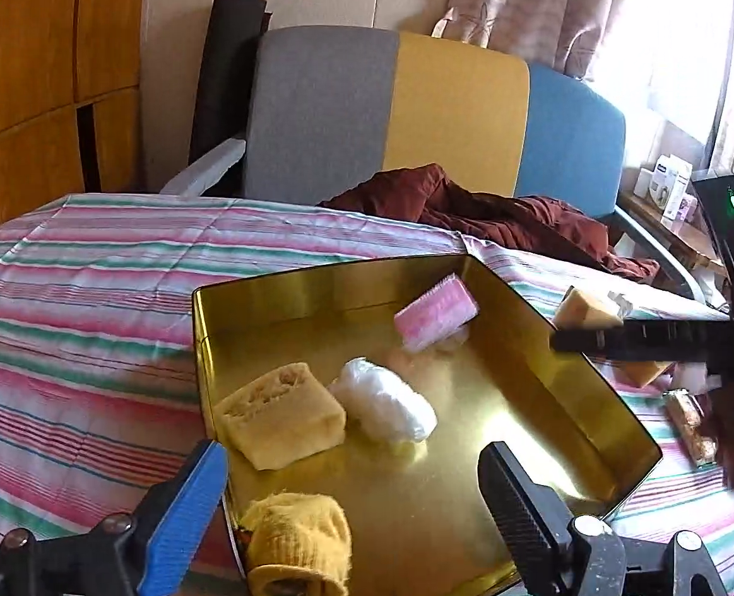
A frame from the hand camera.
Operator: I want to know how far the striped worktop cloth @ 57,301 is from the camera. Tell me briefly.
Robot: 32.8 centimeters.
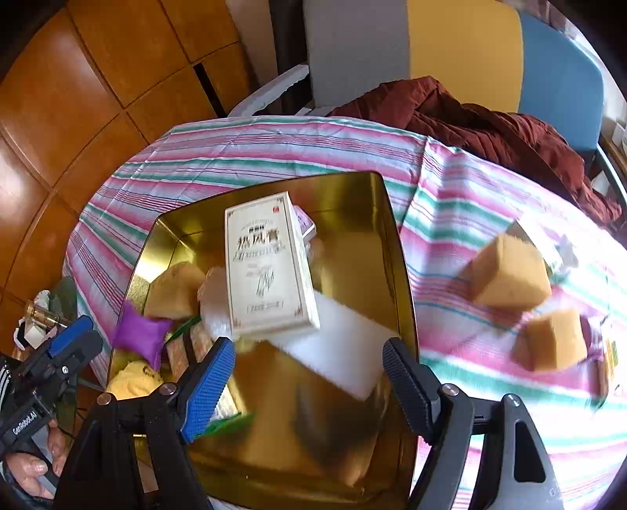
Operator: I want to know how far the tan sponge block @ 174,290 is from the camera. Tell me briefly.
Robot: 21.8 centimeters.
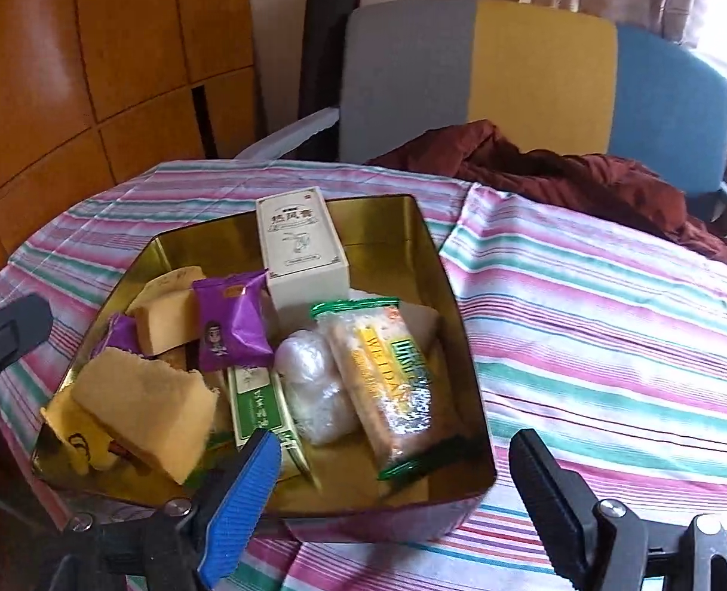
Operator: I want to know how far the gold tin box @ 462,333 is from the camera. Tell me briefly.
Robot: 19.8 centimeters.
